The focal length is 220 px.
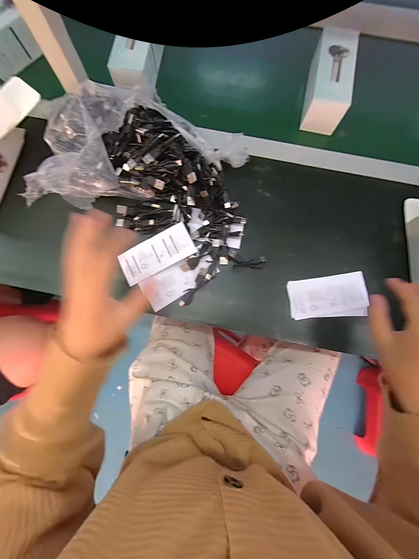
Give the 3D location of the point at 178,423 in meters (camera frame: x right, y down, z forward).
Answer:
(-0.056, 0.258, 0.396)

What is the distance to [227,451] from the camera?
1.164ft

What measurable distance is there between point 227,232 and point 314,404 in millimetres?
393

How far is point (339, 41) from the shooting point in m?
0.38

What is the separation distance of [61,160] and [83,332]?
21.9 cm

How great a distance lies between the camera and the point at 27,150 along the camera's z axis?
0.39 meters

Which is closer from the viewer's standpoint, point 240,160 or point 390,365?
point 390,365

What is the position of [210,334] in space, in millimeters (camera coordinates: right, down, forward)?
(3, 143, 580)

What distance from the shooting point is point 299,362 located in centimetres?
47.4

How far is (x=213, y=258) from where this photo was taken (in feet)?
1.17

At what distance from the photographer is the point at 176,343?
20.07 inches

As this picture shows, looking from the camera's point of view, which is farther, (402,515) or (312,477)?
(312,477)

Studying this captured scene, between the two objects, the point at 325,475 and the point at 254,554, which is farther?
the point at 325,475

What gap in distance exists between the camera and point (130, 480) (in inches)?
9.76

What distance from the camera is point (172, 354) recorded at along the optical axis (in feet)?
1.61

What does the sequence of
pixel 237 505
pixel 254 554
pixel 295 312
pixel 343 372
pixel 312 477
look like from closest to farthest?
pixel 254 554 < pixel 237 505 < pixel 295 312 < pixel 312 477 < pixel 343 372

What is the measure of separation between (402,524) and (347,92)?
1.971 ft

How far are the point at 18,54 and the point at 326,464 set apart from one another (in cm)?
177.7

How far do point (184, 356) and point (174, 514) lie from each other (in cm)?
29.6

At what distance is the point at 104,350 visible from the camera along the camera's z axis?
26.1 centimetres

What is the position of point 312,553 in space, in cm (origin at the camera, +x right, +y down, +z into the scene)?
(9.0, 23.8, 19.2)

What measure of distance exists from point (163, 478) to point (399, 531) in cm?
28.7

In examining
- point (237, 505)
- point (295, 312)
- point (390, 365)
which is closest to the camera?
point (237, 505)
